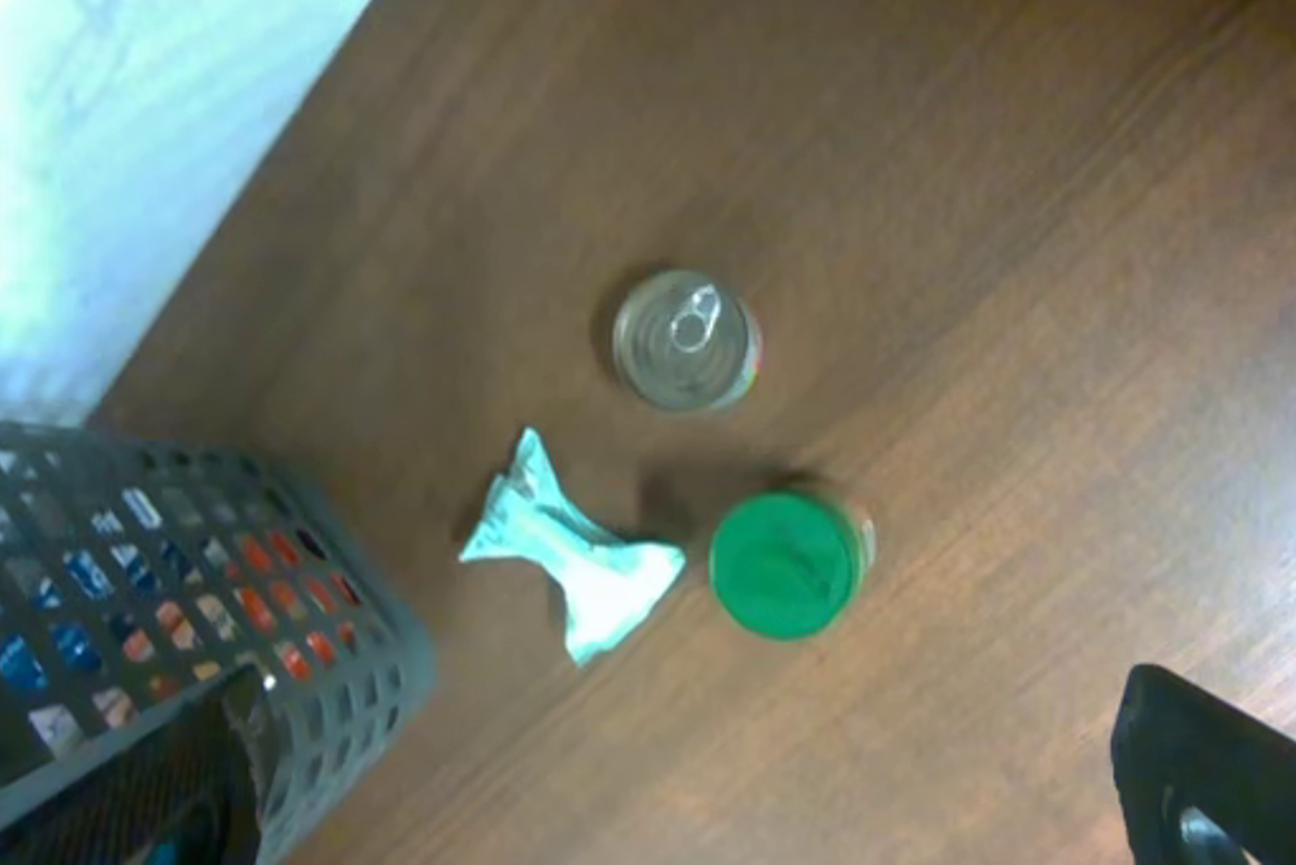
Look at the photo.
the container near (688,343) - width: 79 mm
3D dist the container near (688,343) to the green lid near (790,561): 132 mm
the green lid near (790,561) physical width: 67 mm
